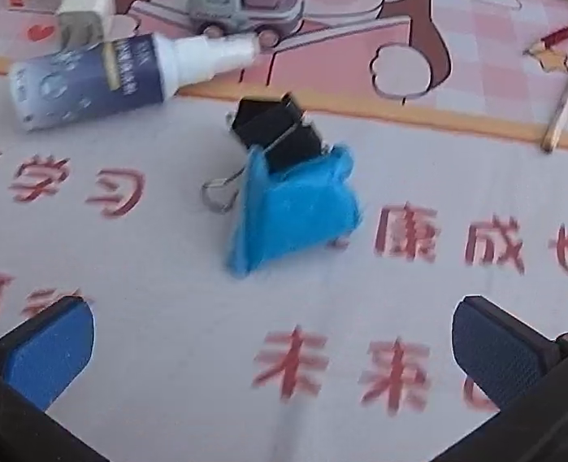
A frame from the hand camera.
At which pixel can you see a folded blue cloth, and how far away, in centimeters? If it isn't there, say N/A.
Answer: column 292, row 213, 21.7 centimeters
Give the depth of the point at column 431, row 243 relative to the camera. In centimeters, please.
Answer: 24.1
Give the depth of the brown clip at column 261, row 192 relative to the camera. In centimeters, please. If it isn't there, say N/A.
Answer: N/A
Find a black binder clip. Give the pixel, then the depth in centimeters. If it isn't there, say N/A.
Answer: column 276, row 128, 22.6 centimeters
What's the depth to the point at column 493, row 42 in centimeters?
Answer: 32.4
